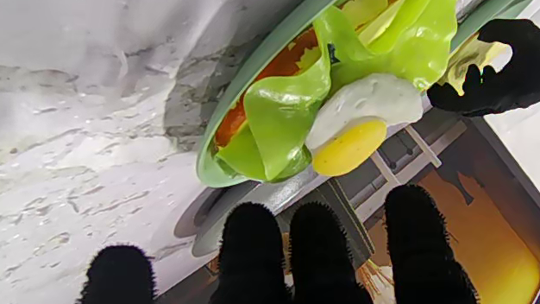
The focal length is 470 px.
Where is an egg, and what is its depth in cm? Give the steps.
Location: (373, 104)
Edges: (312, 155), (409, 81)
Span in pixels = √((409 − 312)² + (155 − 81)²) = 122 px
Real span ≈ 6.2 cm
Depth = focal length × real span / span in pixels = 470 × 6.2 / 122 = 23.9 cm
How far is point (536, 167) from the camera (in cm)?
138.9
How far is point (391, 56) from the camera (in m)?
0.23
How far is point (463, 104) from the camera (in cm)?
52.0
